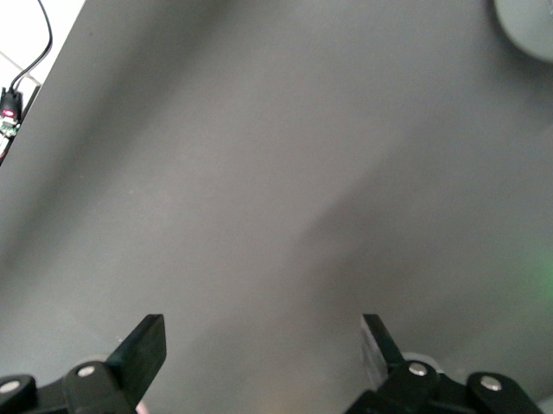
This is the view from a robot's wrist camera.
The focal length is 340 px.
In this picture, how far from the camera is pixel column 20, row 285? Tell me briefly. About 31.2 inches.
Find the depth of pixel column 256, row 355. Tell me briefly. About 30.2 inches.
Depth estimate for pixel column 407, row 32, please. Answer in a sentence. It's about 20.2 inches away.
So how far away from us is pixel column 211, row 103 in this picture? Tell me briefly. 23.2 inches.
